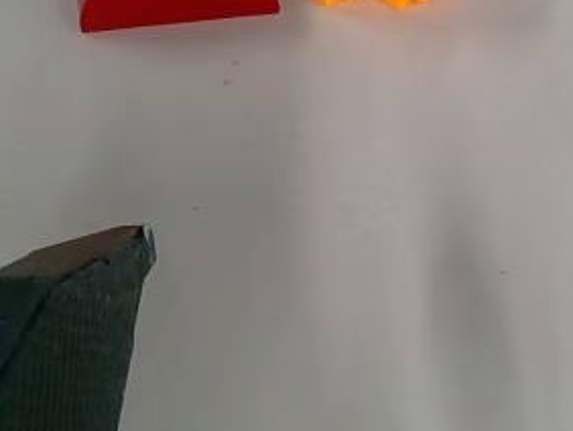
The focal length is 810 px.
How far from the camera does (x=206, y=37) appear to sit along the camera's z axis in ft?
0.82

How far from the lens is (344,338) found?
18.3 cm

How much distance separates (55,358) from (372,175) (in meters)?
0.15

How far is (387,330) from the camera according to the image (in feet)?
0.60

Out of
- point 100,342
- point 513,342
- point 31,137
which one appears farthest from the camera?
point 31,137

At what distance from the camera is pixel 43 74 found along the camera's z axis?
240 mm

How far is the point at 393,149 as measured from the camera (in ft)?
0.72

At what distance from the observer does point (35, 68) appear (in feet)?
0.79

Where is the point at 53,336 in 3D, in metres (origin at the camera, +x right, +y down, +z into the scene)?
(-0.021, 0.011, 0.076)

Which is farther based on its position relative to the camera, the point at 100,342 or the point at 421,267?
the point at 421,267

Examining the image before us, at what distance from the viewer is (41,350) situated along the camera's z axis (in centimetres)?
7.4

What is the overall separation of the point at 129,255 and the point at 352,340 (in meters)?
0.10

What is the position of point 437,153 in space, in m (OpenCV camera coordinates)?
(0.042, -0.017, 0.220)

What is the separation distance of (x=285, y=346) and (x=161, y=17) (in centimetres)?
11.9

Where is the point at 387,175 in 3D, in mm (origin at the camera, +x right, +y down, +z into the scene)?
(27, -11, 214)

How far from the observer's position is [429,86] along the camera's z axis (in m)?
0.24

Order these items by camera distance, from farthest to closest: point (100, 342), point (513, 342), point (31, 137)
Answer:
point (31, 137) → point (513, 342) → point (100, 342)

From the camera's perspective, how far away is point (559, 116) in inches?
9.06

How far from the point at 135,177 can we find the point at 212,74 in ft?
0.15

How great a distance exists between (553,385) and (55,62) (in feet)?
0.54

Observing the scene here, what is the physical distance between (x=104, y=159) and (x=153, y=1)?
5.7cm

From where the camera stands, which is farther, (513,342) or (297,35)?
(297,35)

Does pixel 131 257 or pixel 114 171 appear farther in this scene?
pixel 114 171
